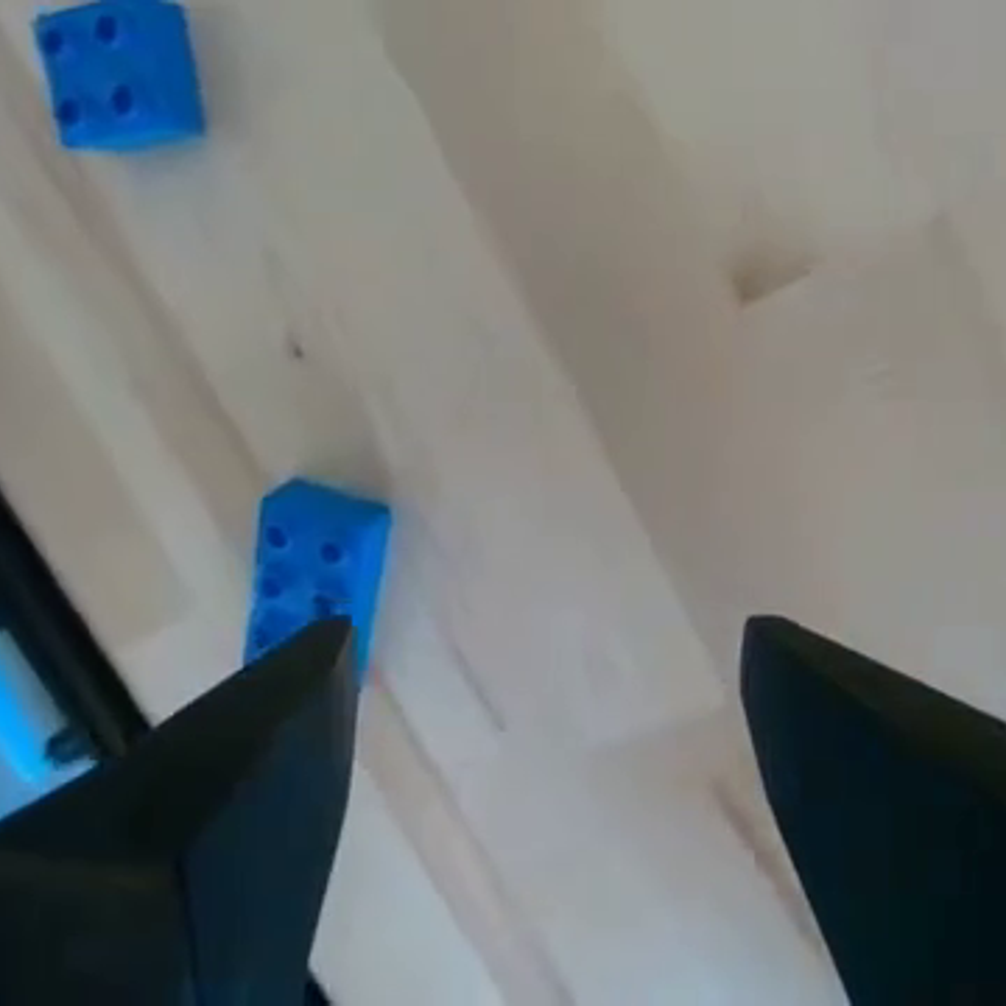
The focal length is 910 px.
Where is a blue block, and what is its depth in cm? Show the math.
Location: (115, 51)
Edge pixels: (50, 89), (193, 60)
Apparent size = sqrt((193 - 50)**2 + (89 - 60)**2) = 146 px
Actual size ~ 3.6 cm
Distance = focal length * actual size / apparent size = 910 * 3.6 / 146 = 22.4 cm
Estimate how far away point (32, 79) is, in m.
0.253
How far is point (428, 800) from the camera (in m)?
0.299
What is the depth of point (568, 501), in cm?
25.0
